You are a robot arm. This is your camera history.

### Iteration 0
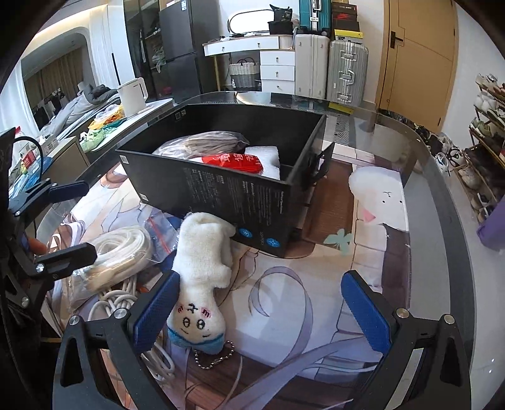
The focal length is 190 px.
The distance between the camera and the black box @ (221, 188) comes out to 11.7 centimeters.
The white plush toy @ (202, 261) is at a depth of 11.1 centimeters.

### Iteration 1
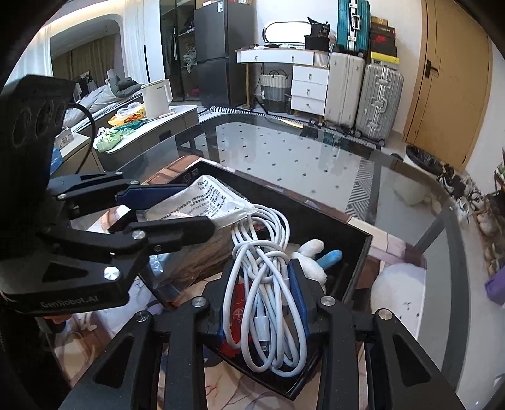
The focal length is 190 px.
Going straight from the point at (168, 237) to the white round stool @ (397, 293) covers 22.1 centimeters.
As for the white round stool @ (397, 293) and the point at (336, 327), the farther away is the white round stool @ (397, 293).
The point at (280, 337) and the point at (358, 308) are 12.2 centimeters apart.
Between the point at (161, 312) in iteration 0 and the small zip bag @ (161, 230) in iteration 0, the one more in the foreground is the point at (161, 312) in iteration 0.
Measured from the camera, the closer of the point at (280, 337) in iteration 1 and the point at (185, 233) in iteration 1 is the point at (280, 337) in iteration 1.
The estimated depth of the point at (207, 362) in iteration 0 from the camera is 9.8 centimeters.
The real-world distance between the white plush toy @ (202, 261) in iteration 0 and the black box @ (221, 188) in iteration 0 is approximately 4.6 centimeters.
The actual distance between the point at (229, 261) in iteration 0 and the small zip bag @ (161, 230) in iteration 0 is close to 8.5 centimeters.
